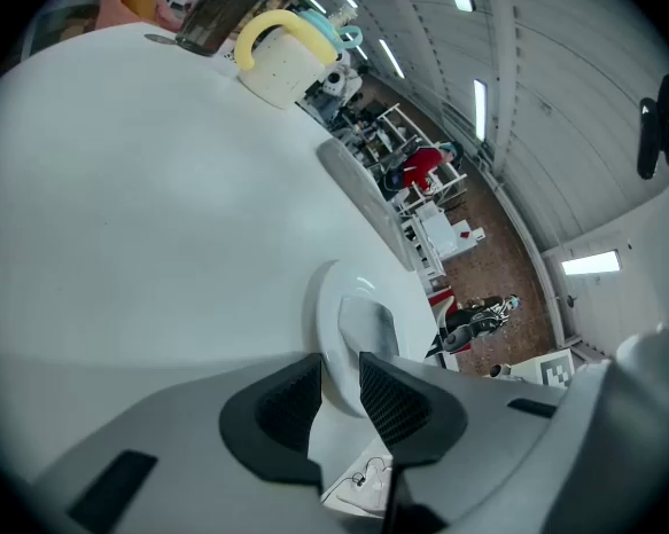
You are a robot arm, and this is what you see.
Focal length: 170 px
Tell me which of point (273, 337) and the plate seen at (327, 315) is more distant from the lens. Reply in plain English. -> That's the plate seen at (327, 315).
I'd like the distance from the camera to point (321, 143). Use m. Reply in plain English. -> 0.302 meters.
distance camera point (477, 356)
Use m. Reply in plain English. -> Estimated at 2.705 meters.
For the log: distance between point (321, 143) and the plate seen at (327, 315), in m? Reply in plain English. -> 0.332 meters
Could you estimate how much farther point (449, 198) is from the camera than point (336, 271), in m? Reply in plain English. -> I'd say 3.077 meters.
